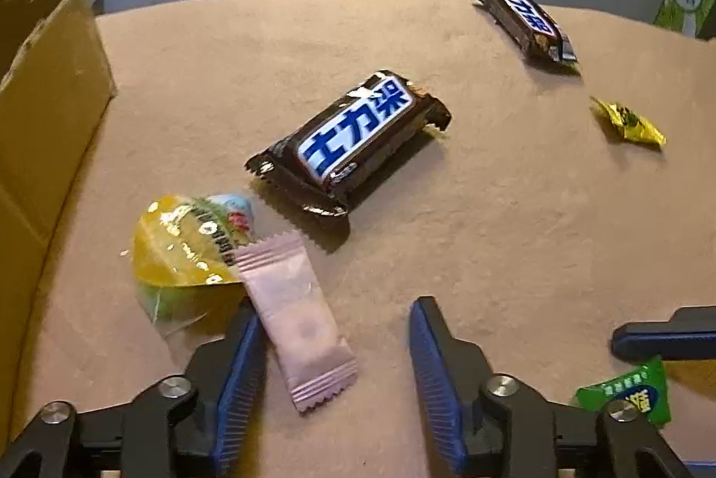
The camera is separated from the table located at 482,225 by 14.5 centimetres.
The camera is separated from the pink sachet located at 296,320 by 11.0 centimetres.
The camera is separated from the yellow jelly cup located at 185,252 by 11.1 centimetres.
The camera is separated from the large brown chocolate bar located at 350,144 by 14.2 centimetres.
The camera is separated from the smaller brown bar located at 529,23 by 20.8 centimetres.
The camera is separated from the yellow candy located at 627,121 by 17.5 centimetres.
